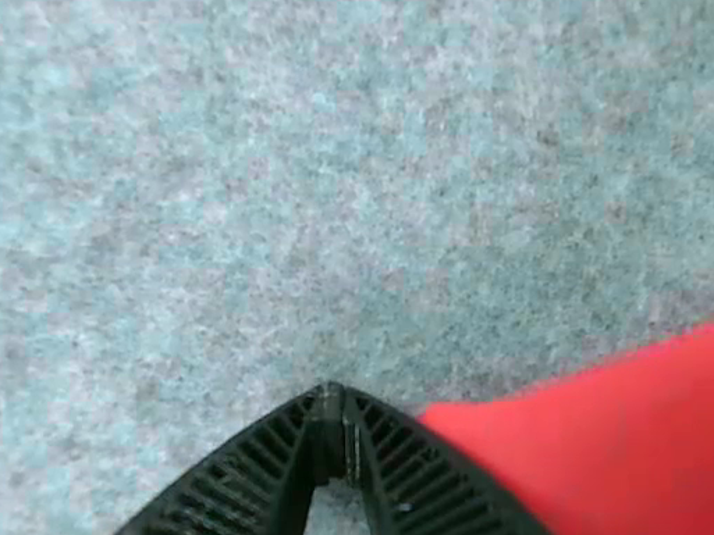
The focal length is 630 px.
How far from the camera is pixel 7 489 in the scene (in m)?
0.12

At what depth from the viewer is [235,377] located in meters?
0.13

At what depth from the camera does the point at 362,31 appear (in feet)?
0.42

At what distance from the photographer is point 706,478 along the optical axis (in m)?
0.11

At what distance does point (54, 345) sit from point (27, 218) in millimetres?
26

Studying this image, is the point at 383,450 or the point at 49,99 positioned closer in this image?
the point at 383,450

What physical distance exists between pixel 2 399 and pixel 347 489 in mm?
70

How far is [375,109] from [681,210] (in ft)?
0.21

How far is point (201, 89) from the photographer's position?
129 mm

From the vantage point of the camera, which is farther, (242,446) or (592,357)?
(592,357)

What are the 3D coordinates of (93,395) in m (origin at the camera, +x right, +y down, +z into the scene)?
(-0.052, 0.025, 0.126)

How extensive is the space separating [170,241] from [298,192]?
0.03m

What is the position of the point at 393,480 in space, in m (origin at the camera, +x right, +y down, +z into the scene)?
(0.006, 0.033, 0.096)

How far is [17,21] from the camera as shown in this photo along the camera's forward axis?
12.8cm

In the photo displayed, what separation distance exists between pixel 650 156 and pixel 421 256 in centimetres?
5.1

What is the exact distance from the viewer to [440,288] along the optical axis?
0.13 meters

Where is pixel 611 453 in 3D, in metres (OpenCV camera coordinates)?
(0.045, 0.033, 0.111)

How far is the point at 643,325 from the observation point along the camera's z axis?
128 millimetres

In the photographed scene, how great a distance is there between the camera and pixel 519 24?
0.426 feet

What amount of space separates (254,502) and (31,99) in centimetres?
9.1

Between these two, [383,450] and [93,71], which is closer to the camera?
[383,450]
